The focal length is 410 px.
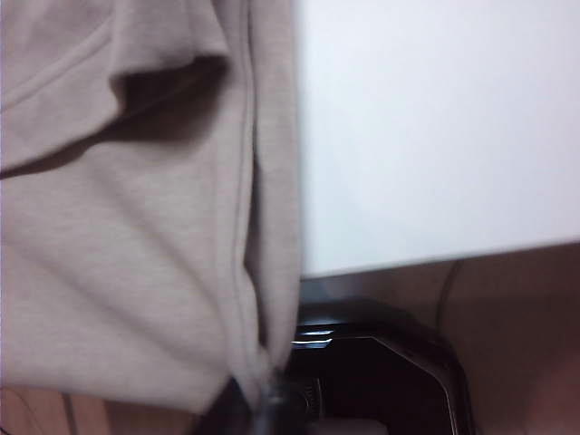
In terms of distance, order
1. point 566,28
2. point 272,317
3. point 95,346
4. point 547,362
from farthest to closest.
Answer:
point 547,362, point 95,346, point 272,317, point 566,28

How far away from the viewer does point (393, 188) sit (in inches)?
4.00

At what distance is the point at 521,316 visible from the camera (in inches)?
31.64

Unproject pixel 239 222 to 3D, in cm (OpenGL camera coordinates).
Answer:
(-1.6, -0.2, -11.6)

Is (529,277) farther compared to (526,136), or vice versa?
(529,277)

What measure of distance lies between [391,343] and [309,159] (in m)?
0.773

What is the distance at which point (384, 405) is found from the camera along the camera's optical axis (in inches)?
31.22

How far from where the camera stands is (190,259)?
12.5 centimetres

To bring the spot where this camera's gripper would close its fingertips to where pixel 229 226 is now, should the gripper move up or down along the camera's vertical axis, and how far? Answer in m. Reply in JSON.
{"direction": "up", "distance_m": 0.034}

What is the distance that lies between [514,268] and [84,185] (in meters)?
0.834

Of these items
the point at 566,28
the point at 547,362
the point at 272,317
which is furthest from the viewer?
the point at 547,362

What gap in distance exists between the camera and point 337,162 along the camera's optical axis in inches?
4.20

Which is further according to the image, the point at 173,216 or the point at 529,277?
the point at 529,277

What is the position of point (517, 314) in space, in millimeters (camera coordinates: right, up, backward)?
(433, -190, -806)

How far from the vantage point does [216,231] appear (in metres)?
0.120

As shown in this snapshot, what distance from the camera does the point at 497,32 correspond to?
9.1cm

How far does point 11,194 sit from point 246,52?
10.2 centimetres

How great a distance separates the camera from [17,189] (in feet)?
0.489

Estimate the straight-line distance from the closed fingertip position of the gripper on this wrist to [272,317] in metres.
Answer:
0.021

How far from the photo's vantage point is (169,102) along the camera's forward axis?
0.424 feet

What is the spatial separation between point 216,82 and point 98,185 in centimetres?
5.4

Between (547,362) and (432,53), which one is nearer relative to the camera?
(432,53)

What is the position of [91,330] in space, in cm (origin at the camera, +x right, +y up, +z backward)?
(-6.7, -3.8, -13.7)

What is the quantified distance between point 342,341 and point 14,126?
770mm

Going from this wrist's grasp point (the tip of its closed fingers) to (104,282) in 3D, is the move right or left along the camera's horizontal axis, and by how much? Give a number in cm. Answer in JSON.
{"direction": "left", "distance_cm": 5.2}

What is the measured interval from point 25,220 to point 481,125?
147 millimetres

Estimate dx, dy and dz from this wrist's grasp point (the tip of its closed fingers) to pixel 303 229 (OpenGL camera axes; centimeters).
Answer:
(1.1, 3.3, -1.7)
